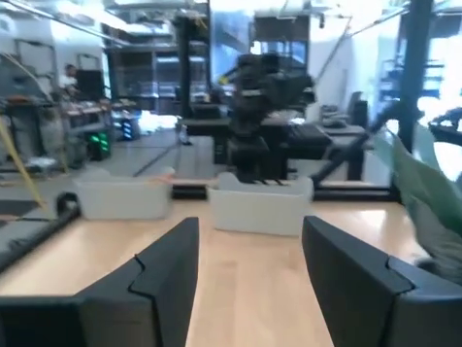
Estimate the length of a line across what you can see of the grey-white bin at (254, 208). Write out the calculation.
Real span ≈ 17.9 cm
Opposite edges: (210, 202), (310, 207)
Apparent span = √((310 − 210)² + (207 − 202)²) = 100 px
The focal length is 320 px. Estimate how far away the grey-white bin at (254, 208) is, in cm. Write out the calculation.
Depth = focal length × real span / apparent span = 320 × 17.9 / 100 = 57.3 cm
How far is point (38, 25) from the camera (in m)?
4.631
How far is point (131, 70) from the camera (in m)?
5.196
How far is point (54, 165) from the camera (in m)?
4.240
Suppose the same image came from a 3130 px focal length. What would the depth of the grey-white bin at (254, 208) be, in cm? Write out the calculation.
Depth = focal length × real span / apparent span = 3130 × 17.9 / 100 = 560.3 cm
